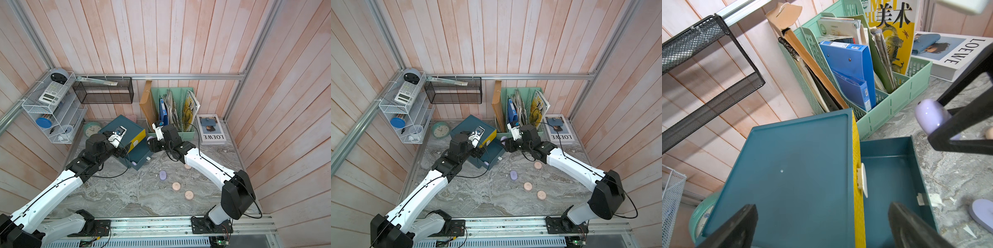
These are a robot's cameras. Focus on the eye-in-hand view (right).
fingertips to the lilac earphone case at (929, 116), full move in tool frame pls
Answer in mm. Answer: I can touch the lilac earphone case at (929, 116) with my fingertips by moving 97 mm right, 39 mm up and 55 mm forward.
